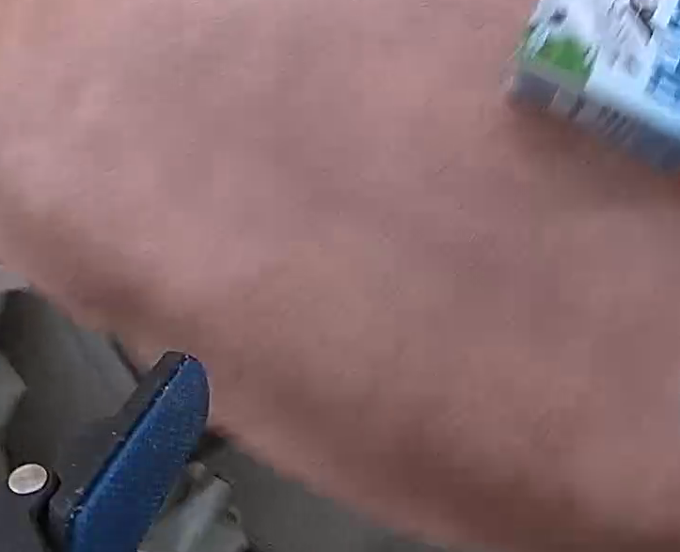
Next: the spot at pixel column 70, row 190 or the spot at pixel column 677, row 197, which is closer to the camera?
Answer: The spot at pixel column 677, row 197
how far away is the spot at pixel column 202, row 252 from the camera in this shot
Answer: Around 180 mm
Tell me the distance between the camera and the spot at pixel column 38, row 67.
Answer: Around 196 mm
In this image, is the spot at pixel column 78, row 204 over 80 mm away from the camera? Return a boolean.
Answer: True
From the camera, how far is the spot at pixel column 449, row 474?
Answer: Around 169 mm
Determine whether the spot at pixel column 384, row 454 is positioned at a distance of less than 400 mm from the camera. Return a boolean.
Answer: True
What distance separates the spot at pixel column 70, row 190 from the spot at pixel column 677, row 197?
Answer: Around 203 mm
